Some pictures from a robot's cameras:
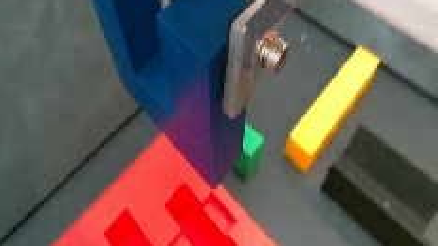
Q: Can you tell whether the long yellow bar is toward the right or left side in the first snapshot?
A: right
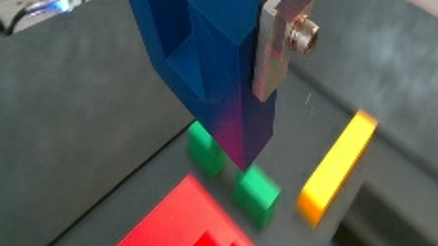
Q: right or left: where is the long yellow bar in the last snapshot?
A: right
